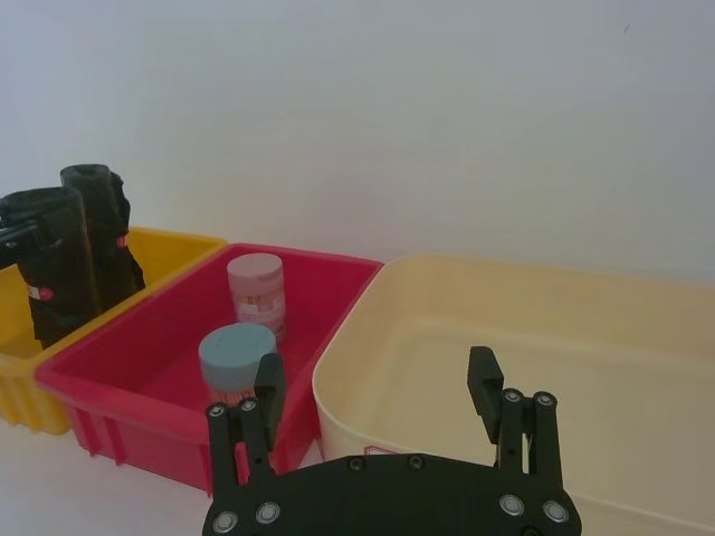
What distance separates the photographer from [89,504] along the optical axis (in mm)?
277

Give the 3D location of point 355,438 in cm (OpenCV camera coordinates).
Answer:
(-0.2, 8.6, 22.0)

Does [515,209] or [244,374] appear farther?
[515,209]

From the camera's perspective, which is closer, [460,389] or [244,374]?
[244,374]

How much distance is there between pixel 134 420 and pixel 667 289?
1.377 feet

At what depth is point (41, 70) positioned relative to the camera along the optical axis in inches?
23.22

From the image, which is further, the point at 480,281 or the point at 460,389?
the point at 480,281

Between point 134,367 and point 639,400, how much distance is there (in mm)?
415

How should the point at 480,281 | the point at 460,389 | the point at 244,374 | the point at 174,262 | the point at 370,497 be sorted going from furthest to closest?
the point at 174,262 → the point at 480,281 → the point at 460,389 → the point at 244,374 → the point at 370,497

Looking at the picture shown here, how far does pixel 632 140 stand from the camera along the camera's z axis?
1.266ft

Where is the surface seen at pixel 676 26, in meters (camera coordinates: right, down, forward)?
(0.253, -0.193, 0.347)

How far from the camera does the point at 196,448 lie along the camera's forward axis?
259mm

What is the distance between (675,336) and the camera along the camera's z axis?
387 mm

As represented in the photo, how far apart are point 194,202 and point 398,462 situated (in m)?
0.557

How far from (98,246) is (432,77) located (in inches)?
14.04

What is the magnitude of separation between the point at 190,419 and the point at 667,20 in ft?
1.494

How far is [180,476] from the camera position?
28.6 centimetres

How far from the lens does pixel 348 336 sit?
32.3 cm

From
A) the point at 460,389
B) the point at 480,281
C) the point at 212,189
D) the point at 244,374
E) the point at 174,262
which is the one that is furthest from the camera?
the point at 212,189

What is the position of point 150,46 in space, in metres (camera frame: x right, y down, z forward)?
(-0.250, -0.265, 0.518)

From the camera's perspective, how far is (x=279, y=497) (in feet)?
0.348

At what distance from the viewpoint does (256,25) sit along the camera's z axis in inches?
17.96
